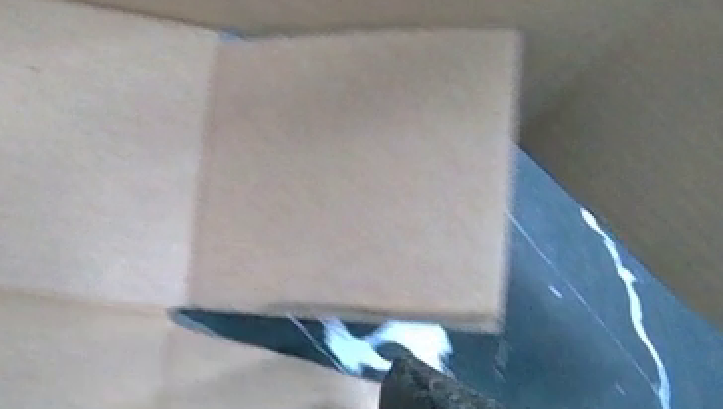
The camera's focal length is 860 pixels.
i need the depth for pixel column 76, row 320
Around 15.2 centimeters.

Estimate how far from the lens pixel column 195, row 255 is.
Around 16.7 centimeters.

how far away is pixel column 475, row 104 from the camera in this shot
Around 16.2 centimeters.

Is pixel column 688, row 78 at less than 30 centimeters from the camera?
Yes.

Checking: how far is pixel column 342, row 191 from pixel column 195, row 255?
Around 3.1 centimeters.

Determine whether pixel column 455, row 147 is located at a distance greater than 12 centimeters from the camera.
Yes.

